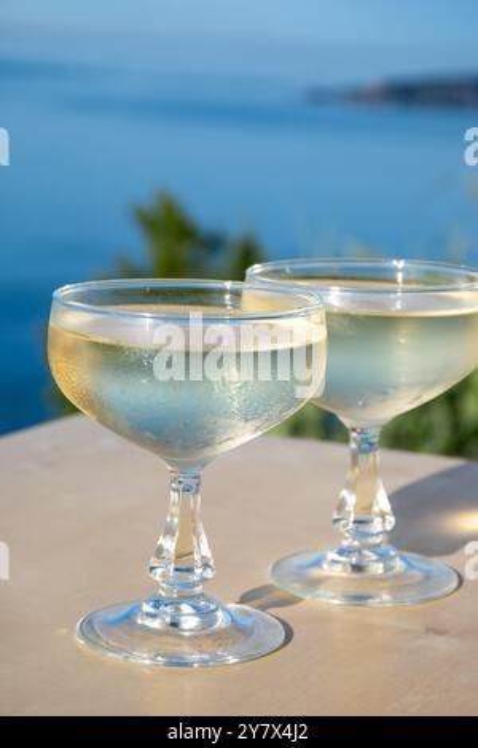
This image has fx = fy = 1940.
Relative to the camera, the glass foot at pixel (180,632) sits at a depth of 65.2 cm.
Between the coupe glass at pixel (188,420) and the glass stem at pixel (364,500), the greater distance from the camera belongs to the glass stem.
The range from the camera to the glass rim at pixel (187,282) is 67.9 cm.
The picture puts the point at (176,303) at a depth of 67.8 cm.
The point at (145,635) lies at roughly 64.7 cm from the camera.
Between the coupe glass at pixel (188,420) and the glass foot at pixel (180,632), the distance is 7.8 cm.
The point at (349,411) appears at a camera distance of 73.4 cm.
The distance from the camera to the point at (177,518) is 65.7 cm.
